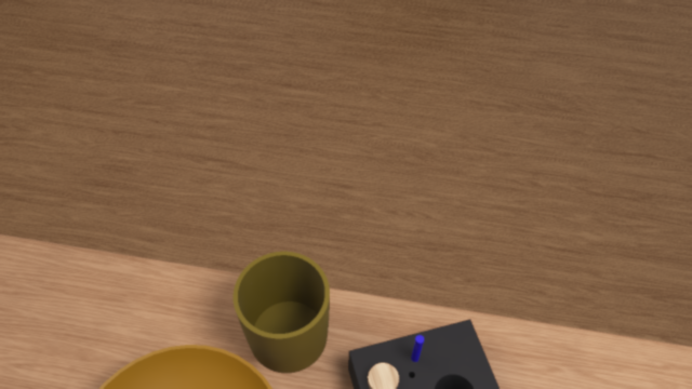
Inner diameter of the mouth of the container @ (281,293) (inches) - 2.9 inches
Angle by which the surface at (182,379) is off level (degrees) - 40 deg
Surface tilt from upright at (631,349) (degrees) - 90 deg
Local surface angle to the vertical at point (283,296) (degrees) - 4 deg
